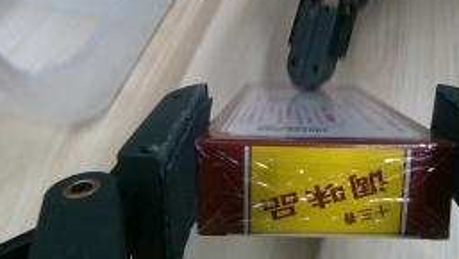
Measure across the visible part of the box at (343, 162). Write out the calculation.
Actual span ≈ 5.0 cm
Edges: (198, 160), (452, 164)
Span in pixels = √((452 - 198)² + (164 - 160)²) = 254 px
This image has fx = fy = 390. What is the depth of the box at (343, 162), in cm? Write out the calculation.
Depth = focal length × actual span / span in pixels = 390 × 5.0 / 254 = 7.7 cm
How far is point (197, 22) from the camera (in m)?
0.256
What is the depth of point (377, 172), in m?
0.078
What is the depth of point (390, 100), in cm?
22.1
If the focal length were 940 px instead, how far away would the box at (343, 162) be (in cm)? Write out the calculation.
Depth = focal length × actual span / span in pixels = 940 × 5.0 / 254 = 18.5 cm
